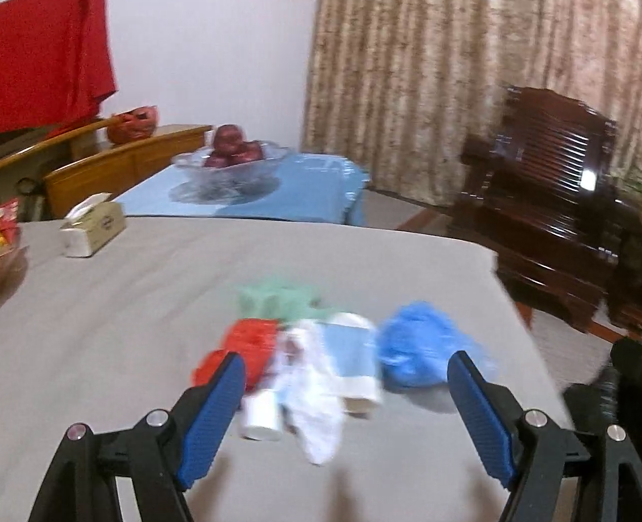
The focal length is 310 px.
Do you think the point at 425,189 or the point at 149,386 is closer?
the point at 149,386

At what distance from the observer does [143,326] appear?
1.002 feet

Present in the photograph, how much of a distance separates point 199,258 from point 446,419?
0.376 m

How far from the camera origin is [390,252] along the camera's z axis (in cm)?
46.2

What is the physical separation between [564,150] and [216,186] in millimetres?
1744

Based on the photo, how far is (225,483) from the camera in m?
0.173

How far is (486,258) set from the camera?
470mm

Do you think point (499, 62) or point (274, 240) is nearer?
point (274, 240)

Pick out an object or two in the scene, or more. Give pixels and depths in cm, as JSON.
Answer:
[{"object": "small white bottle", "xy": [261, 418], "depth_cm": 20.1}, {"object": "grey table", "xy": [91, 350], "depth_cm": 26.5}, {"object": "red bag", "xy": [249, 345], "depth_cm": 22.0}, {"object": "tissue box", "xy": [91, 228], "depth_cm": 42.3}, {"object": "green glove", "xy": [273, 299], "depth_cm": 27.5}, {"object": "blue plastic bag", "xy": [421, 347], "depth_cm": 22.8}]

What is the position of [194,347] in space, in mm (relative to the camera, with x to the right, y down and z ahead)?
(-129, 84, 287)

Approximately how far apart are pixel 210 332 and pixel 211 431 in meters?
0.243

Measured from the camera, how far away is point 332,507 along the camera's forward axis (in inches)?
6.35

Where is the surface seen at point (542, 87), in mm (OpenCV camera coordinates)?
(1274, -1068, 1289)

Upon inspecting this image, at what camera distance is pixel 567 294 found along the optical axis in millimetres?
995

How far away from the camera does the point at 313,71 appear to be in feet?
7.345

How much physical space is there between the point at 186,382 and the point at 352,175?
87.3cm

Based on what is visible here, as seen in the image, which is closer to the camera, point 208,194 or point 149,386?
point 149,386

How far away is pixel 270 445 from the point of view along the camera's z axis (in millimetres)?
204
